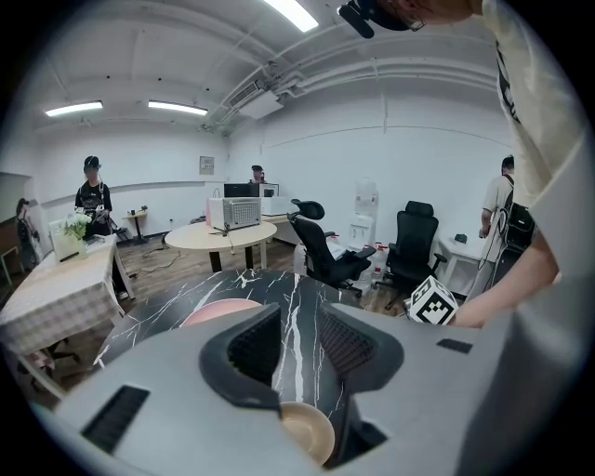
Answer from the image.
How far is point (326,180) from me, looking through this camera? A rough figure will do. Around 212 centimeters.
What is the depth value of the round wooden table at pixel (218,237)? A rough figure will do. It's about 94 centimeters away.
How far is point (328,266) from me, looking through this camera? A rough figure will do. About 110 centimeters from the camera.
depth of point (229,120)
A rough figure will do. Point (229,120) sits about 291 centimeters away.
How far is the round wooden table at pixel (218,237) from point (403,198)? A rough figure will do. Around 208 centimeters.
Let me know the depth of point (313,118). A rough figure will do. About 201 centimeters.
